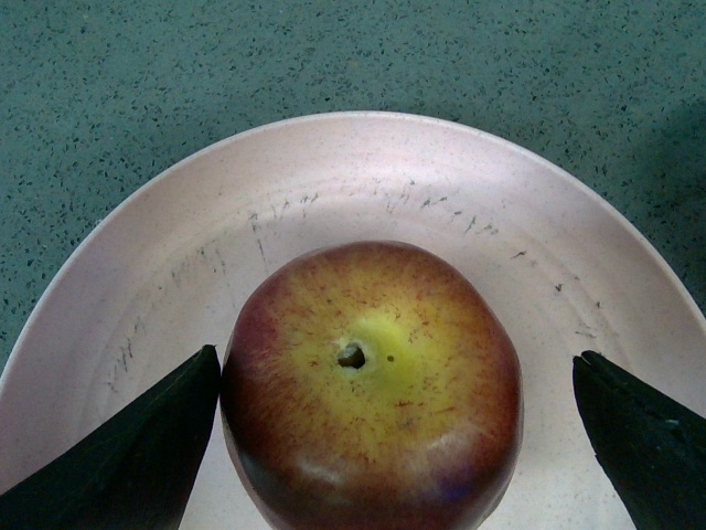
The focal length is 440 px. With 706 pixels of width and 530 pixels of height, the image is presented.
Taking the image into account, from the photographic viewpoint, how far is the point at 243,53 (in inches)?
8.47

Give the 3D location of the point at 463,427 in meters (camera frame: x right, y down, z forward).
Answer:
(0.021, 0.030, 0.084)

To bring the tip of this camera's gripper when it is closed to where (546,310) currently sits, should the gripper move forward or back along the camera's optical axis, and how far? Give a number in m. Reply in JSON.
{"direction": "forward", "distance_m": 0.058}

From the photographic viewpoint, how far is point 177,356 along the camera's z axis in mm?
161

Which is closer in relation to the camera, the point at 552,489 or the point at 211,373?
the point at 211,373

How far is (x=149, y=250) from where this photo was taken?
0.162 m

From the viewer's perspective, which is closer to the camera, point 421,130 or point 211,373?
point 211,373

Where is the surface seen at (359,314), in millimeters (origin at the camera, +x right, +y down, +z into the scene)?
(1, 9, 92)

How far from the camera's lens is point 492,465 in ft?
0.279

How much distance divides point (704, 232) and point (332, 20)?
7.60 inches

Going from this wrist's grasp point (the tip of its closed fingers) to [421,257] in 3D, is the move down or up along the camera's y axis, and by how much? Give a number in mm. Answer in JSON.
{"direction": "up", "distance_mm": 24}

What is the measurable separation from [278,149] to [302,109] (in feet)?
0.140

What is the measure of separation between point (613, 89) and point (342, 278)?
0.182 m

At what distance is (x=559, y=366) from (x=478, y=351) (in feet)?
0.264

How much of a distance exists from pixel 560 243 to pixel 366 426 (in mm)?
115

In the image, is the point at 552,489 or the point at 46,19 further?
the point at 46,19

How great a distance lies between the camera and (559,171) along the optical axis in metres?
0.158

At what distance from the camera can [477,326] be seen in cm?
9.4

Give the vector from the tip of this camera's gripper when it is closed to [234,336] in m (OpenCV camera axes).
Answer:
(-0.036, -0.006, 0.000)

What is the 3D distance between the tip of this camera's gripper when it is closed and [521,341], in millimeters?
77

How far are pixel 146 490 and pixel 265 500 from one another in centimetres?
2.4

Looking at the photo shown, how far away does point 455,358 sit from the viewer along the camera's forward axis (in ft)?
0.293

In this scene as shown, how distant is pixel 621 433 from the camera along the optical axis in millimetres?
84

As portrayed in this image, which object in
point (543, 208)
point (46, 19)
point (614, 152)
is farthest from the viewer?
point (46, 19)

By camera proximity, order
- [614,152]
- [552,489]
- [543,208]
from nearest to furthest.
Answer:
1. [552,489]
2. [543,208]
3. [614,152]

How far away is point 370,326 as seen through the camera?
9.1cm

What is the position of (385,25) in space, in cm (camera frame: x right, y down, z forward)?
(1.7, -12.3, 21.9)
